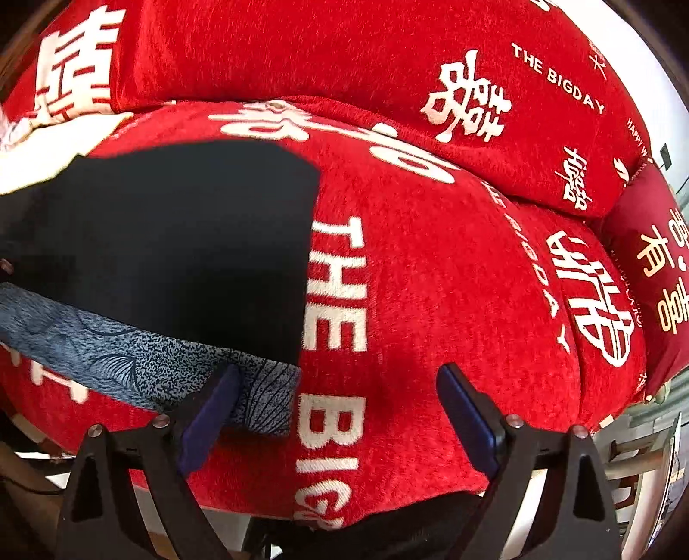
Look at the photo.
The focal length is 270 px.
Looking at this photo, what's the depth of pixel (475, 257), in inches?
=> 9.1 in from the camera.
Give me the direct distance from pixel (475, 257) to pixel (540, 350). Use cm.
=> Somewhere around 11.7 cm.
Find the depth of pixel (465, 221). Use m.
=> That's 0.262 m.
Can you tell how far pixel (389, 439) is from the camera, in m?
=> About 0.146 m from the camera.
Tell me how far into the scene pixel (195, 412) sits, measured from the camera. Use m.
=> The camera is 0.074 m from pixel (195, 412).
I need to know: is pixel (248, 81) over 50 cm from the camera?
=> no
